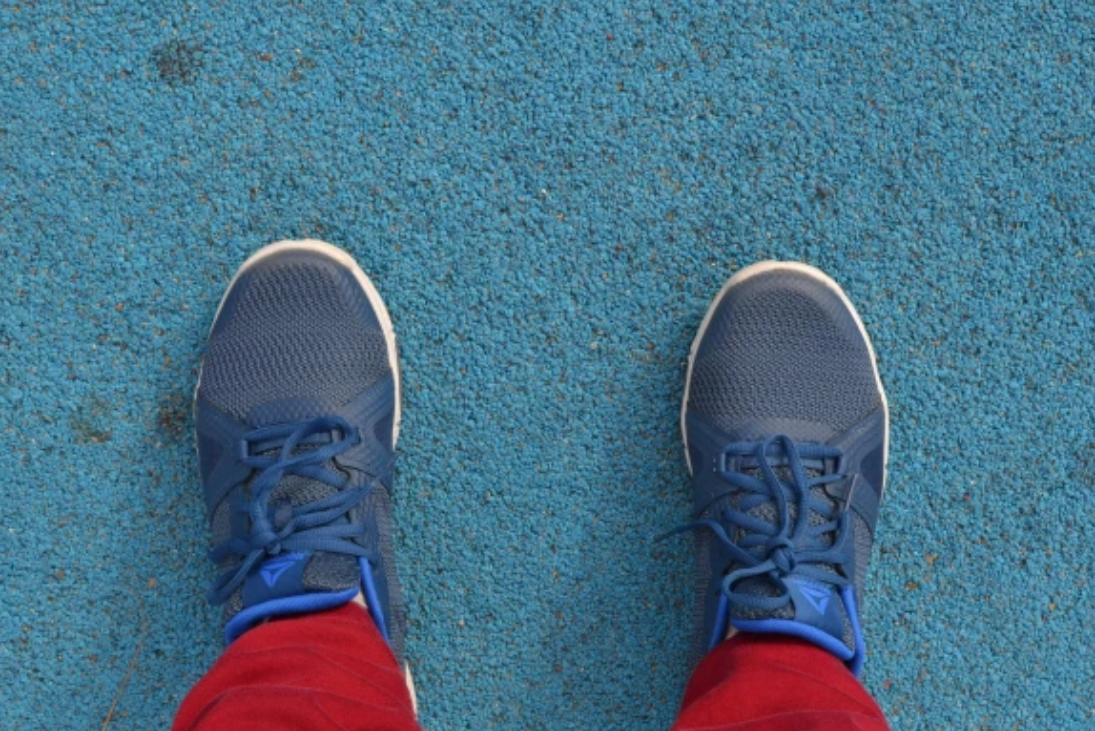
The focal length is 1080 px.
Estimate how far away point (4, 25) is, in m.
0.573
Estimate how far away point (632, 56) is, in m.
0.579
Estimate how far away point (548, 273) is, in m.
0.585
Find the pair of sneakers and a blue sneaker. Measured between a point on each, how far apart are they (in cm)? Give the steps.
Pair of sneakers: at (733, 436), depth ≈ 58.5 cm
Blue sneaker: at (785, 460), depth ≈ 59.2 cm
Gap in the image plane ≈ 3.2 cm
Depth gap = 59.2 - 58.5 = 0.7 cm
Total distance = sqrt(gap in the image plane^2 + depth gap^2) = sqrt(3.2^2 + 0.7^2) = 3.3 cm
